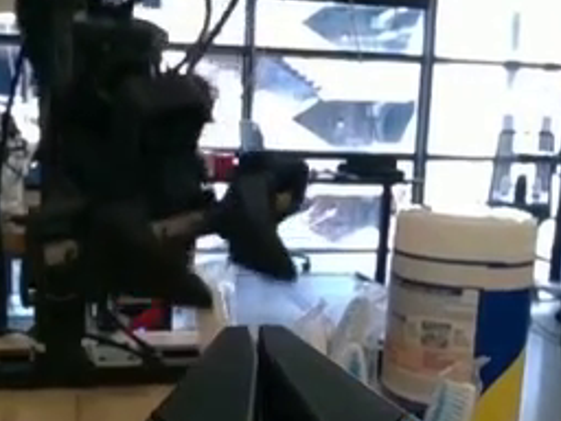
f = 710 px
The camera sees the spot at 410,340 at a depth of fifty-four centimetres.
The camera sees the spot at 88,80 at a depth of forty-six centimetres.
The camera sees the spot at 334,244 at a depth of four hundred eighty-five centimetres.
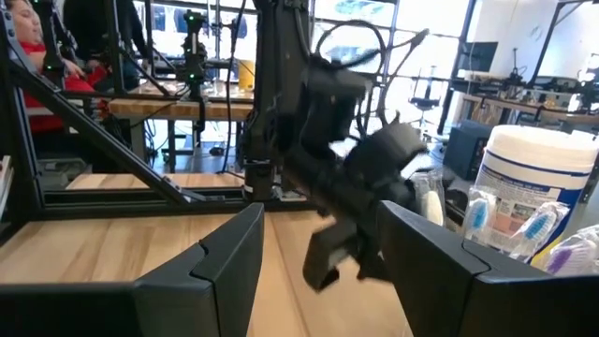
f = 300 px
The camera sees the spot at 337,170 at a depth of twenty-five centimetres.
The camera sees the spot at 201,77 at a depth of one hundred forty-two centimetres.
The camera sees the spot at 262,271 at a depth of forty centimetres.
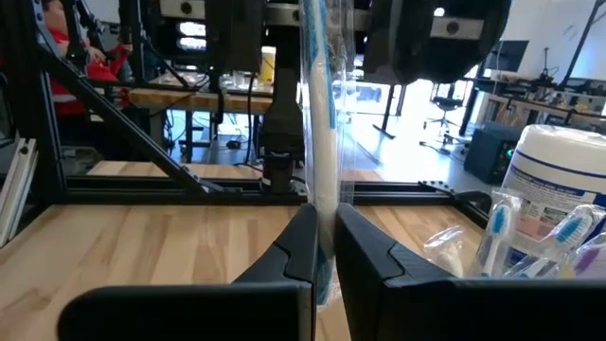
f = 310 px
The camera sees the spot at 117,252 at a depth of thirty-nine centimetres.
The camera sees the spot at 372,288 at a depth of seven centimetres.
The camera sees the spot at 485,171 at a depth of three hundred four centimetres.
